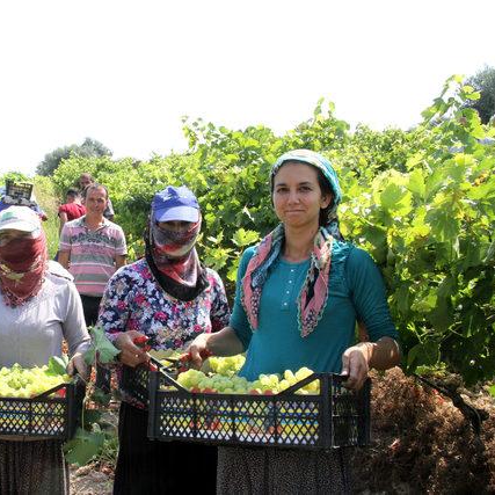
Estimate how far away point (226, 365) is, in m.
3.729
